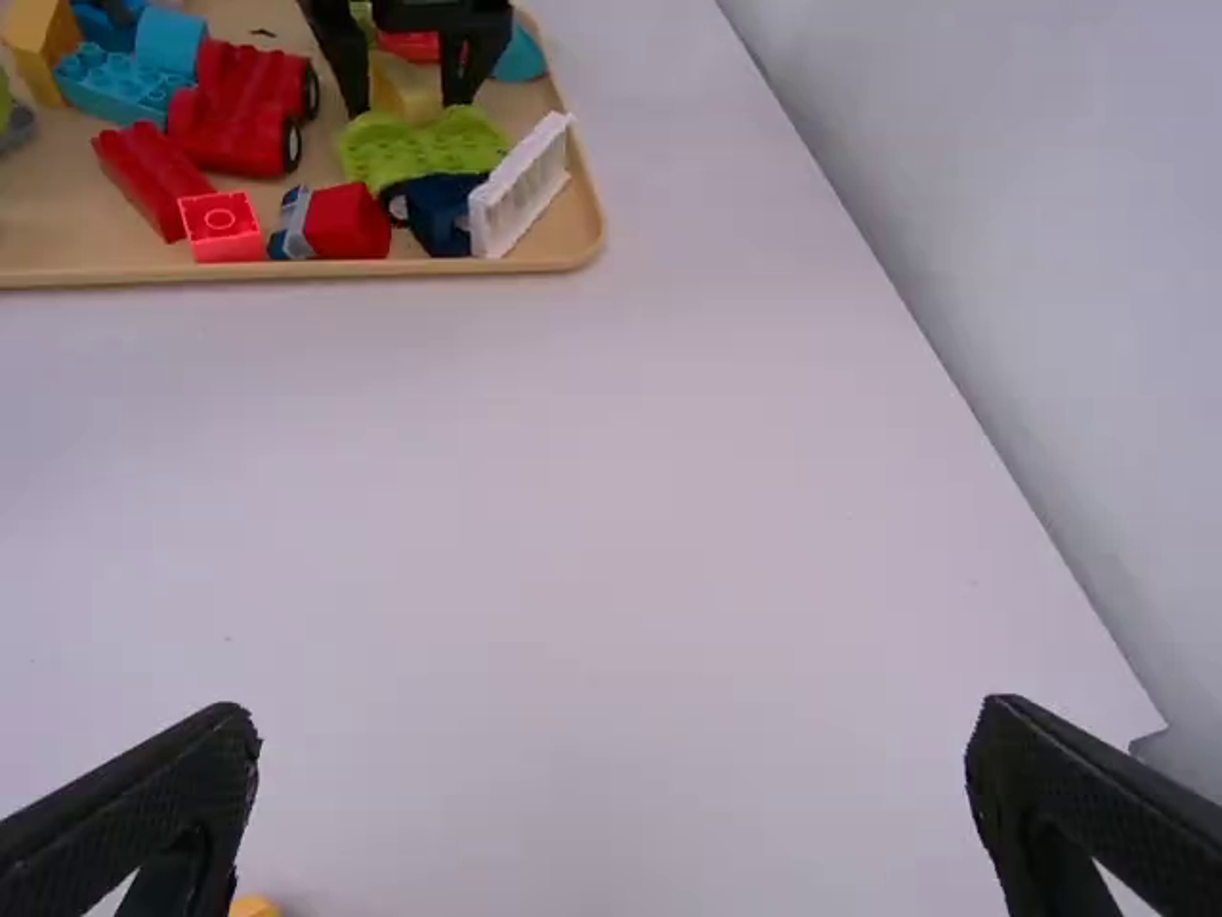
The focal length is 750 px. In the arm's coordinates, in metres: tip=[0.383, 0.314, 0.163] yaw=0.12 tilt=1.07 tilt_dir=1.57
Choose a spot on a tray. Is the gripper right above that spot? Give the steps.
Tray: pixel (69, 230)
Going straight down, the gripper lands at: (497, 890)
Gap right in the image ≈ -0.236 m
Gap up in the image ≈ 0.277 m
Image right, in the arm's axes = (cos(yaw), sin(yaw)) = (cos(0.12), sin(0.12)) = (0.993, 0.120)
Image up, in the arm's axes = (-sin(yaw), cos(yaw)) = (-0.120, 0.993)
Move = gap right · image right + gap up · image up = -0.236 · (0.993, 0.120) + 0.277 · (-0.120, 0.993) = (-0.268, 0.247) m
New position = tip + move = (0.383, 0.314) + (-0.268, 0.247) = (0.115, 0.561) m
Length of the move = √((-0.268)² + 0.247²) = 0.364 m
Lined up (within 0.02 m)? 0.364 ≥ 0.02, so no
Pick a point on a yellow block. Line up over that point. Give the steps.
Yellow block: pixel (405, 90)
Going straight down, the gripper lands at: (497, 890)
Gap right in the image ≈ -0.091 m
Gap up in the image ≈ 0.390 m
Image right, in the arm's axes = (cos(yaw), sin(yaw)) = (cos(0.12), sin(0.12)) = (0.993, 0.120)
Image up, in the arm's axes = (-sin(yaw), cos(yaw)) = (-0.120, 0.993)
Move = gap right · image right + gap up · image up = -0.091 · (0.993, 0.120) + 0.390 · (-0.120, 0.993) = (-0.137, 0.376) m
New position = tip + move = (0.383, 0.314) + (-0.137, 0.376) = (0.246, 0.690) m
Length of the move = √((-0.137)² + 0.376²) = 0.400 m
Lined up already (within 0.02 m)? 0.400 ≥ 0.02, so no
